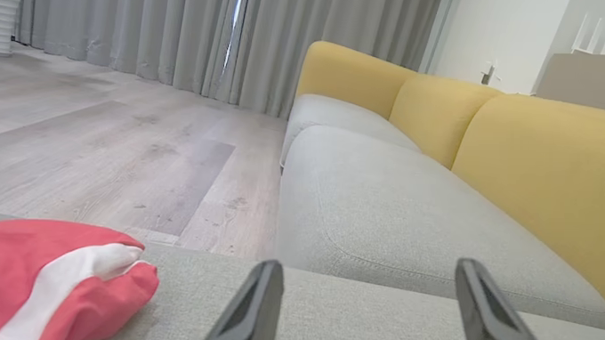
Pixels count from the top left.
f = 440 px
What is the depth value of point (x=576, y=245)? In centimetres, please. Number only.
86.2
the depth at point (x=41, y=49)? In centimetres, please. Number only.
355.4
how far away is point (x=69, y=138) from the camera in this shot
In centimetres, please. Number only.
181.6
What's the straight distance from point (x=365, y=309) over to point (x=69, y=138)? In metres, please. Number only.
1.732
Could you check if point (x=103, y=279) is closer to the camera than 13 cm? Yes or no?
no
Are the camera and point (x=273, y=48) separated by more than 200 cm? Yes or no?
yes
